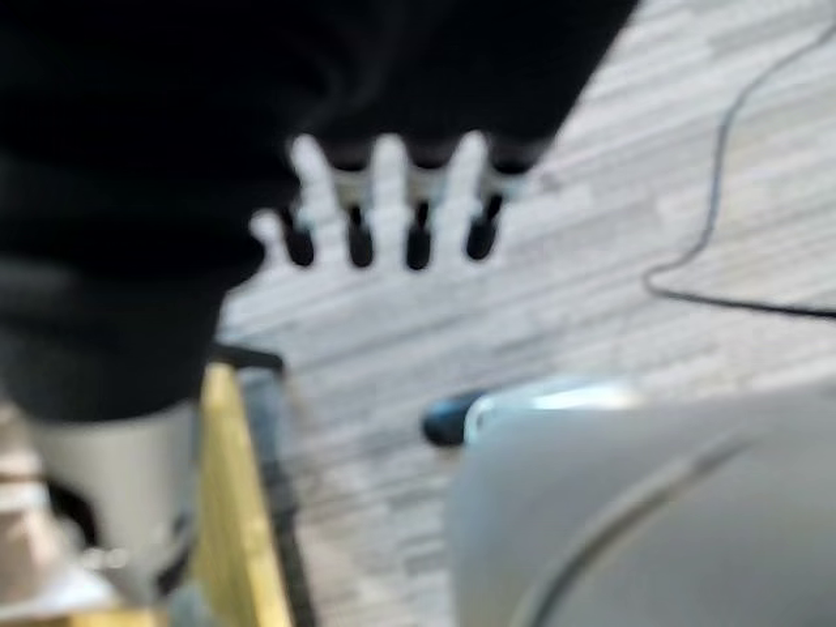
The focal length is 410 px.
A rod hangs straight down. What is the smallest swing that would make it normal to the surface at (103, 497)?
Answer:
51°
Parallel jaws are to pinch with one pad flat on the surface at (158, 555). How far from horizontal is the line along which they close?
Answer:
26°
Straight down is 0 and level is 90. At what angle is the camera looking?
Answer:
12°
